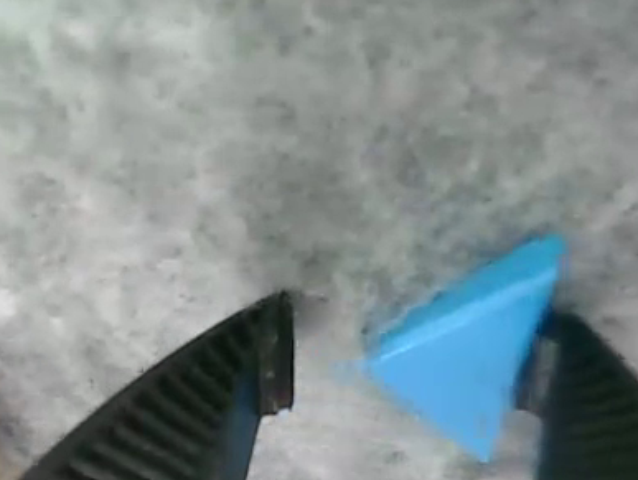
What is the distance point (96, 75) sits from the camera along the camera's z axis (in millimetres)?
91

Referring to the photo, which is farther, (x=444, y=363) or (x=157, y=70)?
(x=444, y=363)

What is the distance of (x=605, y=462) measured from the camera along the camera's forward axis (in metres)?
0.091

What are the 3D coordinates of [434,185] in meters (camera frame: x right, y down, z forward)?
(0.015, -0.007, 0.098)

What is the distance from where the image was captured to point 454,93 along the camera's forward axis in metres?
0.089

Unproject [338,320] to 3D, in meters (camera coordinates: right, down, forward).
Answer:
(0.003, 0.013, 0.116)

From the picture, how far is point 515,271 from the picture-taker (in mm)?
106

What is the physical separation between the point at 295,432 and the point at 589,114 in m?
0.077

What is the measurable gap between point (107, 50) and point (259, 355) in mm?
49

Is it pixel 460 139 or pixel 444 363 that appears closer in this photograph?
pixel 460 139

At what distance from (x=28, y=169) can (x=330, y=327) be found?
4.9 cm

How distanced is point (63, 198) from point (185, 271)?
2.0 cm

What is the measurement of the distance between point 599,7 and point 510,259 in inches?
1.54

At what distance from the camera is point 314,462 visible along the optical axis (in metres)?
0.140

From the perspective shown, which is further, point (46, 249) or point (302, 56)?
point (46, 249)

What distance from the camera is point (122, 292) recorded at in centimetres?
11.5

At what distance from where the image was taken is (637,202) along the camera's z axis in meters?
0.097

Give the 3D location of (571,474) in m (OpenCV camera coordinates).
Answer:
(0.030, 0.028, 0.089)

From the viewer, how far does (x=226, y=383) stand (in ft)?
0.342

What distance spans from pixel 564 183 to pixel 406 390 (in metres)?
0.044

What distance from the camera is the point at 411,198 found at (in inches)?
3.93
